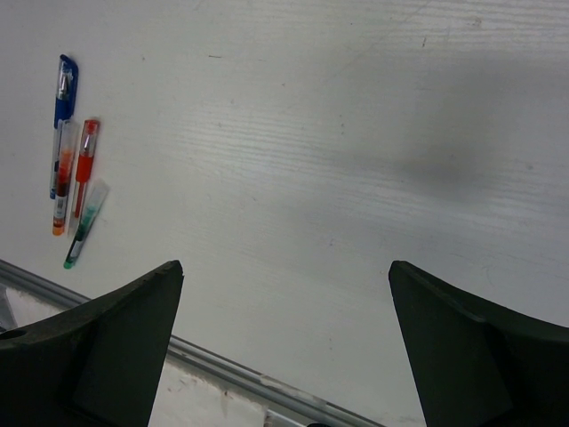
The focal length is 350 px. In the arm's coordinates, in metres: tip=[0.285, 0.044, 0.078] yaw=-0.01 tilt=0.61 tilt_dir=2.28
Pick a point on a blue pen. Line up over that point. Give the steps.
Blue pen: at (61, 99)
Where the gripper would land: (345, 201)
Gap right in the image ≈ -0.245 m
Gap up in the image ≈ 0.059 m
Image right, in the arm's axes = (cos(yaw), sin(yaw)) = (cos(-0.01), sin(-0.01)) = (1.000, -0.010)
Image up, in the arm's axes = (-sin(yaw), cos(yaw)) = (0.010, 1.000)
Move = gap right × image right + gap up × image up = -0.245 × (1.000, -0.010) + 0.059 × (0.010, 1.000) = (-0.244, 0.061) m
Goal = tip + move = (0.285, 0.044) + (-0.244, 0.061) = (0.041, 0.105) m
Distance to move = √((-0.244)² + 0.061²) = 0.252 m
Lined up before moving (within 0.02 m)? 0.252 ≥ 0.02, so no
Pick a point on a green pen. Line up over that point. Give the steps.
Green pen: at (84, 227)
Where the gripper would land: (345, 201)
Gap right in the image ≈ -0.263 m
Gap up in the image ≈ -0.065 m
Image right, in the arm's axes = (cos(yaw), sin(yaw)) = (cos(-0.01), sin(-0.01)) = (1.000, -0.010)
Image up, in the arm's axes = (-sin(yaw), cos(yaw)) = (0.010, 1.000)
Move = gap right × image right + gap up × image up = -0.263 × (1.000, -0.010) + (-0.065) × (0.010, 1.000) = (-0.264, -0.062) m
Goal = tip + move = (0.285, 0.044) + (-0.264, -0.062) = (0.021, -0.018) m
Distance to move = √((-0.264)² + (-0.062)²) = 0.271 m
Lined up before moving (within 0.02 m)? 0.271 ≥ 0.02, so no
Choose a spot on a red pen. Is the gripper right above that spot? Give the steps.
Red pen: at (84, 170)
Where the gripper would land: (345, 201)
Gap right in the image ≈ -0.240 m
Gap up in the image ≈ -0.003 m
Image right, in the arm's axes = (cos(yaw), sin(yaw)) = (cos(-0.01), sin(-0.01)) = (1.000, -0.010)
Image up, in the arm's axes = (-sin(yaw), cos(yaw)) = (0.010, 1.000)
Move = gap right × image right + gap up × image up = -0.240 × (1.000, -0.010) + (-0.003) × (0.010, 1.000) = (-0.240, -0.001) m
Goal = tip + move = (0.285, 0.044) + (-0.240, -0.001) = (0.045, 0.043) m
Distance to move = √((-0.240)² + (-0.001)²) = 0.240 m
Lined up (within 0.02 m)? 0.240 ≥ 0.02, so no
